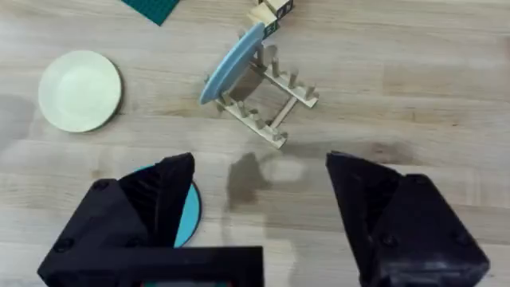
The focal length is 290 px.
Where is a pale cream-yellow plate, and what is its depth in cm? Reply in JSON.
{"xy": [80, 92], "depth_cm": 40.4}
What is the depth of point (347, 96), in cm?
38.9
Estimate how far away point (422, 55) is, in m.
0.392
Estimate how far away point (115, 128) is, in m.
0.398
